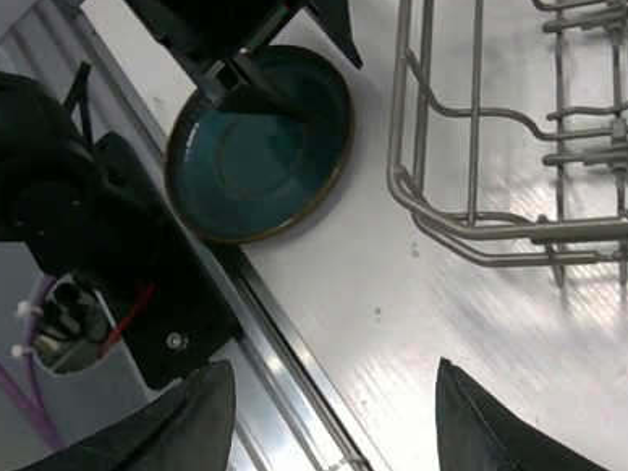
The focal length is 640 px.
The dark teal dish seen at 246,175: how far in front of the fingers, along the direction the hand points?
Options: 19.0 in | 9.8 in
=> 9.8 in
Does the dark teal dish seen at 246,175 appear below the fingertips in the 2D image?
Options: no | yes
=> no
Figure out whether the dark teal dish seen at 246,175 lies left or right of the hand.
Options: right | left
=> left
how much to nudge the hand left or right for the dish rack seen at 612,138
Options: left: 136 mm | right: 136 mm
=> right: 136 mm
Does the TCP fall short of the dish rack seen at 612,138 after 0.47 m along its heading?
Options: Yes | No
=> No
